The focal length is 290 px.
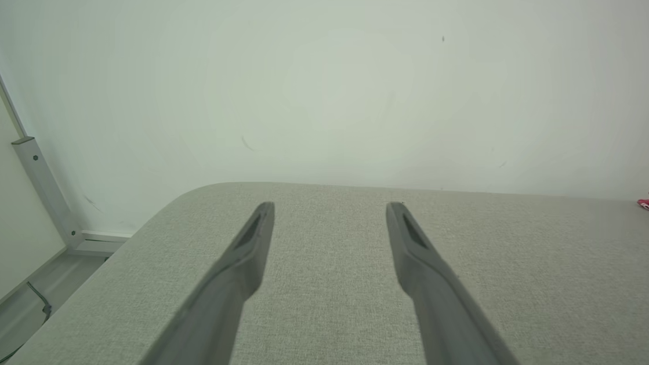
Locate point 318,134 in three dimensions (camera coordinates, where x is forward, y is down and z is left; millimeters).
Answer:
(605, -104, 15)

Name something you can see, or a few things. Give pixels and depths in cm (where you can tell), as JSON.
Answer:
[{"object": "floor cable", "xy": [47, 309]}, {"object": "metal frame post", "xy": [44, 190], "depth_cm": 65.2}]

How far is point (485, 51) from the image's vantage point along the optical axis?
1.677ft

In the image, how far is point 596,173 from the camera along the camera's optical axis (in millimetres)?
598

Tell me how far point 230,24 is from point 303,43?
0.461 feet

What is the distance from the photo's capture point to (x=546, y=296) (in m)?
0.266

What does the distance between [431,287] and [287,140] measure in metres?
0.568

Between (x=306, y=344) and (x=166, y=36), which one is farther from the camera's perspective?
(x=166, y=36)

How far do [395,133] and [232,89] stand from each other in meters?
0.349

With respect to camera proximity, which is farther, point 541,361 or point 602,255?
point 602,255

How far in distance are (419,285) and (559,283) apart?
30.4 cm

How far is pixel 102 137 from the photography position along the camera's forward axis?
650 millimetres

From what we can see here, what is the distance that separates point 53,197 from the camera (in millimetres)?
672

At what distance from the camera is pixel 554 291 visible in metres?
0.271

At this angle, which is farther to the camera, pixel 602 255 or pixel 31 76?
pixel 31 76

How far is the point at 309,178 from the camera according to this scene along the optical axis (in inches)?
25.63

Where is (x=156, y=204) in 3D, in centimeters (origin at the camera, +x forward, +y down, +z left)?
(72.0, 5.7, 43.1)

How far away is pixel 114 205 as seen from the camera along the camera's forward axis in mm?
735
